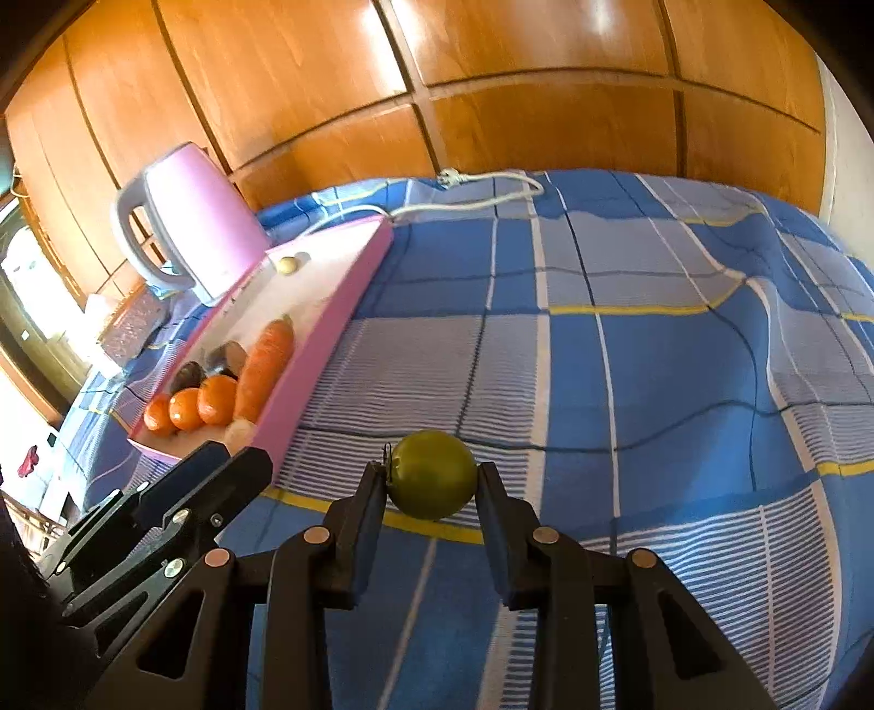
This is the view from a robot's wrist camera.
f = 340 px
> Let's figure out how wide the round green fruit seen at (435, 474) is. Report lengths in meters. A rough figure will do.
That'd be about 0.03 meters.
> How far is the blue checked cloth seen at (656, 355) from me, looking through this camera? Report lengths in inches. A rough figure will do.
Maybe 7 inches.
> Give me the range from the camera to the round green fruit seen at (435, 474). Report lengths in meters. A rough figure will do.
It's about 0.10 meters away.
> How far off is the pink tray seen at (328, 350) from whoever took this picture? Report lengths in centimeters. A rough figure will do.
About 23 centimeters from the camera.
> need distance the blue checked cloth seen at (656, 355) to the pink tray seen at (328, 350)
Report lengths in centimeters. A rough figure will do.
roughly 22 centimeters
